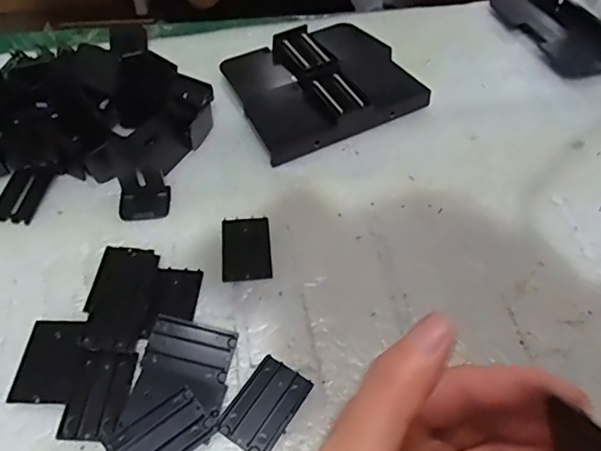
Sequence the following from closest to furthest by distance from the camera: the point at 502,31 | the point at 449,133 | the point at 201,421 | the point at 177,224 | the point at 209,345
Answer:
the point at 201,421 → the point at 209,345 → the point at 177,224 → the point at 449,133 → the point at 502,31

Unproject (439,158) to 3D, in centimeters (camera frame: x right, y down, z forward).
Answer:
(12.0, -5.8, 45.7)

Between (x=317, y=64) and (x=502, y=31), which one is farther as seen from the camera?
(x=502, y=31)

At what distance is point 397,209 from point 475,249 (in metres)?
0.067

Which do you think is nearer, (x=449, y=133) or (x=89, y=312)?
(x=89, y=312)

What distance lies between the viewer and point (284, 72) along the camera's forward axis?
0.500m

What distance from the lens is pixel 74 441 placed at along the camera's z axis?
1.012 feet

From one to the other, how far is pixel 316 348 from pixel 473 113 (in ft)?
0.915

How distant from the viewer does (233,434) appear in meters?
0.313

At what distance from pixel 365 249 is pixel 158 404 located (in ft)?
0.592

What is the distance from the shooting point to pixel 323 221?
0.414 m

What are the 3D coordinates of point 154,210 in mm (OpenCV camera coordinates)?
(-113, -12, 413)

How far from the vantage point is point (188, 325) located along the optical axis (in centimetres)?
35.3

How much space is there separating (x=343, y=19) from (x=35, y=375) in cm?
44.8

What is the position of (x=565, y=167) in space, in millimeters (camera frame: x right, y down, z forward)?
(228, -50, 456)

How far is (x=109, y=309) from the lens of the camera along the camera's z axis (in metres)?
0.356

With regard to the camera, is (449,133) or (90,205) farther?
(449,133)

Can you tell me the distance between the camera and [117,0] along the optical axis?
1836 millimetres

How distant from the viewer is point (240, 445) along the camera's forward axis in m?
0.309

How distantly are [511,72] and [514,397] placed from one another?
1.431 ft

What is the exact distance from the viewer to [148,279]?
373 millimetres

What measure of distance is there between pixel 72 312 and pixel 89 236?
0.216ft

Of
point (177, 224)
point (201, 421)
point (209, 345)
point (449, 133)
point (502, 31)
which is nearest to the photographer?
point (201, 421)
